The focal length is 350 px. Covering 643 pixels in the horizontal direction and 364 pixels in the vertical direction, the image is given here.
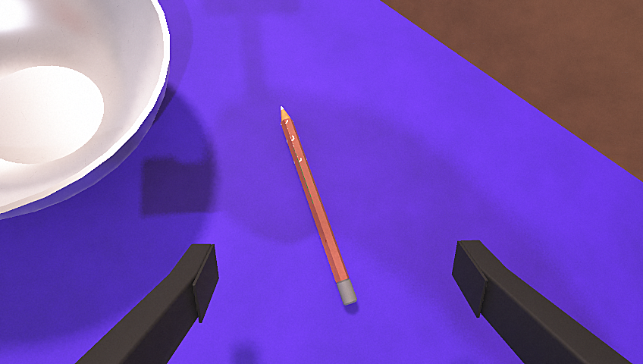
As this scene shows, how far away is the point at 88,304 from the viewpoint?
0.19 m

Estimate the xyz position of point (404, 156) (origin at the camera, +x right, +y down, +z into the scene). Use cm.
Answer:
(6.2, -1.9, 26.0)

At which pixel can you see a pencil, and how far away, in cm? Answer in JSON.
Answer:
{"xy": [318, 212], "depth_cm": 22.4}

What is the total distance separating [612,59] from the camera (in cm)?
46.8

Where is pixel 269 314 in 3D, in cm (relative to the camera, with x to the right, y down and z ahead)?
(-3.0, 7.7, 20.6)

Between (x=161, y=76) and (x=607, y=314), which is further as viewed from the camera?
(x=607, y=314)

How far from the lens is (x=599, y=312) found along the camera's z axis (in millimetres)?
241

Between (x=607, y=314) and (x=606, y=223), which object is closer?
(x=607, y=314)

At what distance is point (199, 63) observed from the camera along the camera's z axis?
0.26m

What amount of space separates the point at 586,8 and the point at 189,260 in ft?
1.80

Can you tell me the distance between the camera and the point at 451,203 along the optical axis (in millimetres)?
253

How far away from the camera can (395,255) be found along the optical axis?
0.23 meters

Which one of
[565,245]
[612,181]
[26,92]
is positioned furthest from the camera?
[612,181]

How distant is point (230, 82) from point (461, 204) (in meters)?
0.19

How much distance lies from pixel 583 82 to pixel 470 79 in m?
0.34

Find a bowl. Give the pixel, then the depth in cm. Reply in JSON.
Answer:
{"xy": [74, 94], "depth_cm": 23.0}

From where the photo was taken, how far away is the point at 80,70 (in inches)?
9.31

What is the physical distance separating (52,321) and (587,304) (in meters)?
0.33

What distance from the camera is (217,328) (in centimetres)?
19.9
